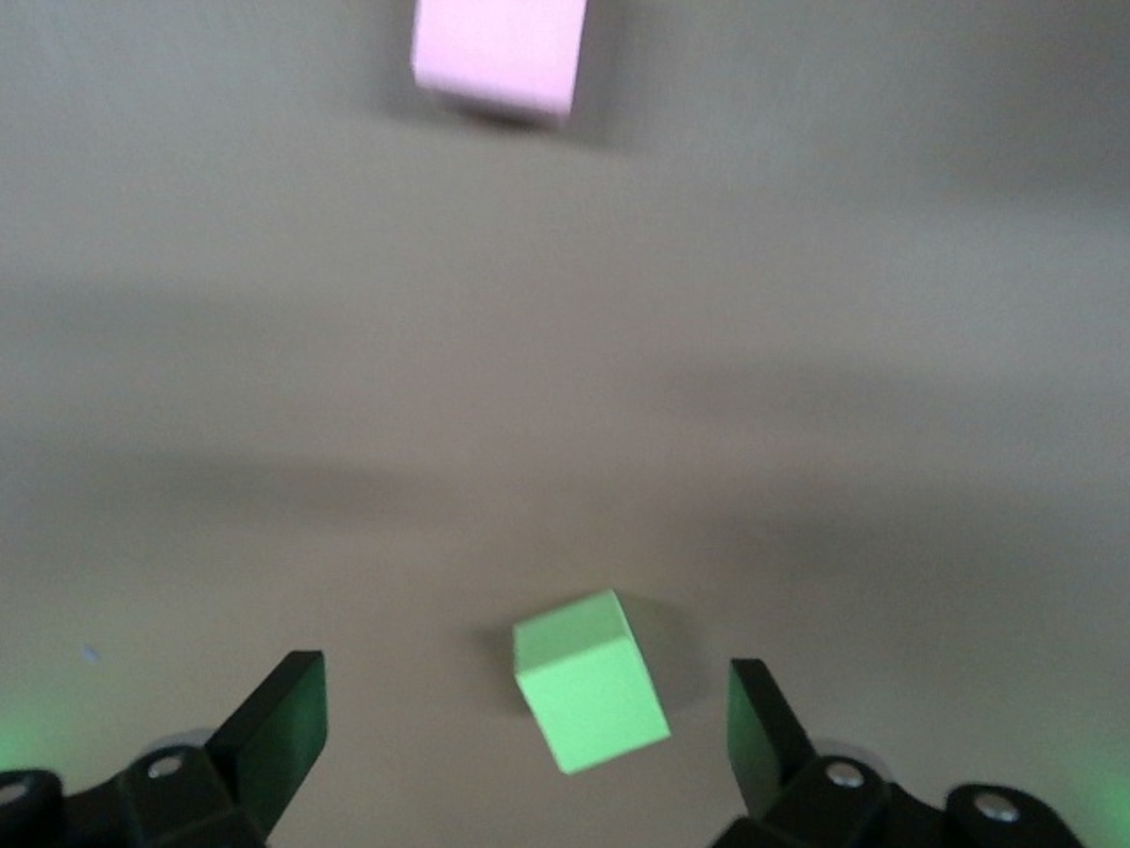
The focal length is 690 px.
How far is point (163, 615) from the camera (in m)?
0.377
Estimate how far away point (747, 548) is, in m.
0.385
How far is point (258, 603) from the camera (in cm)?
37.8
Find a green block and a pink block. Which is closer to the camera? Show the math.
Green block: pixel (583, 675), depth ≈ 33.6 cm
Pink block: pixel (500, 53), depth ≈ 24.2 cm
Compare the depths: 24.2 < 33.6
Closer: pink block
